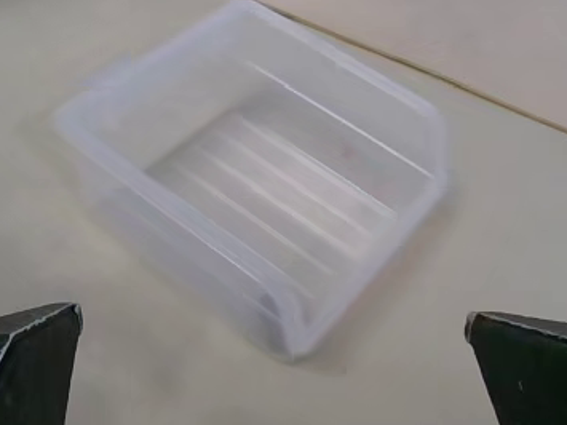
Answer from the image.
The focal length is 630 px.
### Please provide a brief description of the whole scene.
An open, translucent container with a ridged base rests on a pale surface. Two dark gripper fingers are visible at the lower left and lower right edges of the view. A thin brownish line crosses the surface at the upper right.

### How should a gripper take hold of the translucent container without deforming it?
It should grasp one of the side walls near the rim with gentle pressure, as the thin walls may flex.

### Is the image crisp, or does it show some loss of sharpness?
The image is somewhat blurry, with soft edges and little fine detail.

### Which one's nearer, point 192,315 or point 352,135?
point 192,315

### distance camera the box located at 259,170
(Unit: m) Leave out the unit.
0.255

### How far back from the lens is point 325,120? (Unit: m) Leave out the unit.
0.278

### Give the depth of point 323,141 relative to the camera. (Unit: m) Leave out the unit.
0.271

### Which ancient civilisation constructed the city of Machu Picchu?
The Inca civilisation

